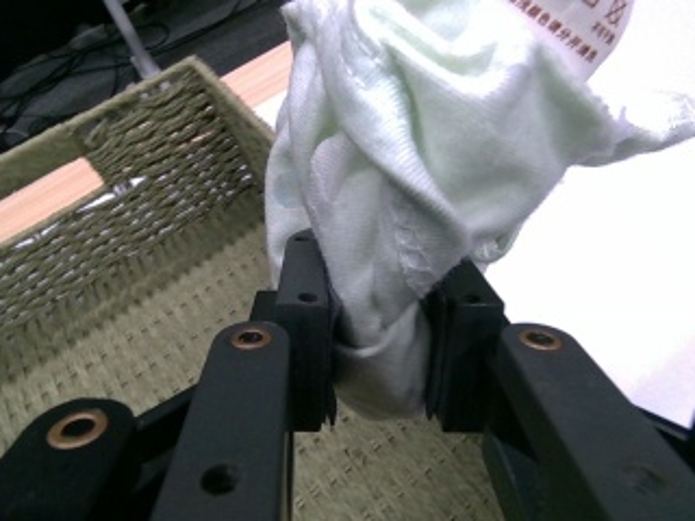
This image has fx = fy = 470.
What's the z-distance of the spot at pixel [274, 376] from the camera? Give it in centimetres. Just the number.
6.5
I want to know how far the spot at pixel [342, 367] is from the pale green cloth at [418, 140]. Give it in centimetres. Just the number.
4.4
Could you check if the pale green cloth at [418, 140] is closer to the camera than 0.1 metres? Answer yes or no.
Yes
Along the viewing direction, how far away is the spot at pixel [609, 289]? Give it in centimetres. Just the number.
28.0
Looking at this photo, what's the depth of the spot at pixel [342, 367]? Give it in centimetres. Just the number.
9.1
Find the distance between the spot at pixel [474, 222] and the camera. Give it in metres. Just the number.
0.080
